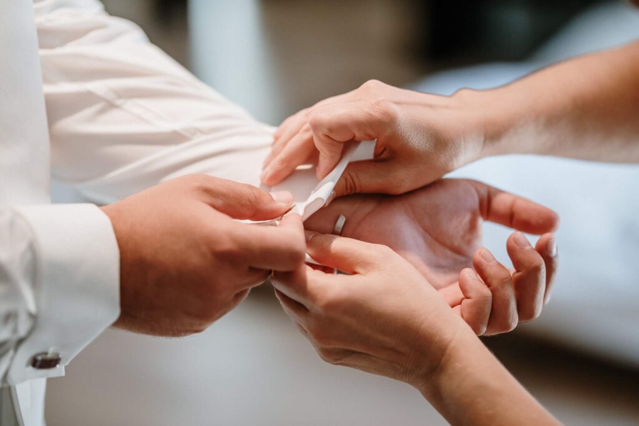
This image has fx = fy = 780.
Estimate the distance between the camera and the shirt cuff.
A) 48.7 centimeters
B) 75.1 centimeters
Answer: A
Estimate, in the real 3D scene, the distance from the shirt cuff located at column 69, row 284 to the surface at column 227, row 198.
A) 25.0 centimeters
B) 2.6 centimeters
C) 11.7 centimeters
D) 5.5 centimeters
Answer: C
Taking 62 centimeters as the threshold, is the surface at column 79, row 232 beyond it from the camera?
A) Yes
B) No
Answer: B
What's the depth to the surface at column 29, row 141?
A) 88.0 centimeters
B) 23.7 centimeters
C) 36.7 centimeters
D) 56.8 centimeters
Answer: D
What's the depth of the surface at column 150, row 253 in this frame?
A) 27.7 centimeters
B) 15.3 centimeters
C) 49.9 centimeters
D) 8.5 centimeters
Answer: C
